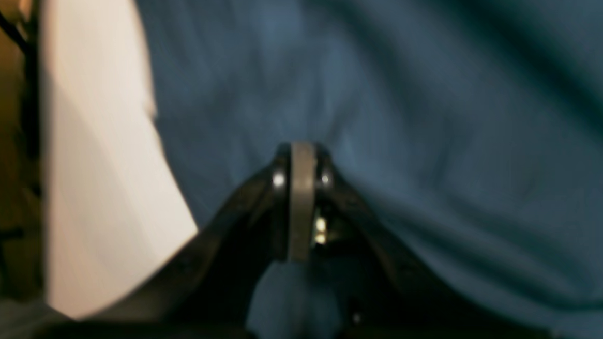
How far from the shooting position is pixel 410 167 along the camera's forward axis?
0.144 metres

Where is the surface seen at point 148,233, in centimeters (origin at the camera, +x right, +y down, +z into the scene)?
(-11.4, 4.8, 20.5)

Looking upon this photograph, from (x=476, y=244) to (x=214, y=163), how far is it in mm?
153

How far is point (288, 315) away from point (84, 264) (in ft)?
0.620

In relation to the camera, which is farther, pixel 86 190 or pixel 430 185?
pixel 86 190

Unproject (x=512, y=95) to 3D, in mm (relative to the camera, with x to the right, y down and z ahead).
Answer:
(94, -33, 127)

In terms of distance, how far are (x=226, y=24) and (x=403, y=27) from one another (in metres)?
0.103

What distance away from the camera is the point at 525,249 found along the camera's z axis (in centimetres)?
12.8

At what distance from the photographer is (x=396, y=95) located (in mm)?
144

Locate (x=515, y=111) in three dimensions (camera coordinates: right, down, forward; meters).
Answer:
(0.096, -0.026, 0.127)

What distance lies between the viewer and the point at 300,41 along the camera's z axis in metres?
0.158

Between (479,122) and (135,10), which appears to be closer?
(479,122)

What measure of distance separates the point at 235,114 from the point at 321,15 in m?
0.074

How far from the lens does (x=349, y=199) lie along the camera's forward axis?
0.088 metres

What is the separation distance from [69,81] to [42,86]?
3.8 centimetres

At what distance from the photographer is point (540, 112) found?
0.407ft

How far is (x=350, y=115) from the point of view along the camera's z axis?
5.97 inches

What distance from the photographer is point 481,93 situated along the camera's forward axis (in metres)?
0.131

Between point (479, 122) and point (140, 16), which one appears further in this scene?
point (140, 16)

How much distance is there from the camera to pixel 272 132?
0.167 metres

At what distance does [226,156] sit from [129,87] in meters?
0.095
